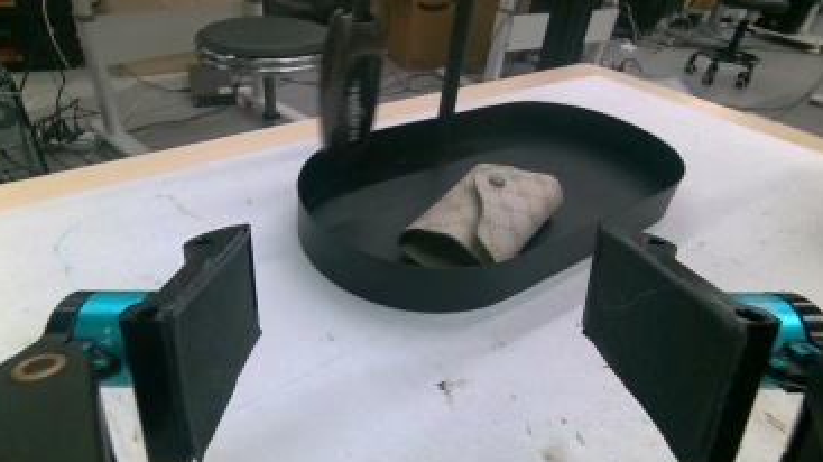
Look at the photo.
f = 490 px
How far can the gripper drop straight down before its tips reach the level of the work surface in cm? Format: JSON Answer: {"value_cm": 10.1}
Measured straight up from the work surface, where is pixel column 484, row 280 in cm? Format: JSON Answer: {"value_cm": 2.1}
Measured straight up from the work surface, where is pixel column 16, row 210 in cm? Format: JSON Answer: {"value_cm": 0.0}
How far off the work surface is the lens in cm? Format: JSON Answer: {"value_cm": 17.5}
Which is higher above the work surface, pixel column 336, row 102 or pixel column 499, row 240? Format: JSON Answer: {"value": "pixel column 336, row 102"}
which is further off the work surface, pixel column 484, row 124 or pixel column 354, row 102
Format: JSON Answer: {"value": "pixel column 354, row 102"}
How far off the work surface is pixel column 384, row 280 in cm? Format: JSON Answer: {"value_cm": 1.8}
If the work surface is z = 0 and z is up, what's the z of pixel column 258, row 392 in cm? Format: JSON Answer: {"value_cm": 0.0}
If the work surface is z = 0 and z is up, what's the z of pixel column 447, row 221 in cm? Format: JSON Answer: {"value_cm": 2.9}
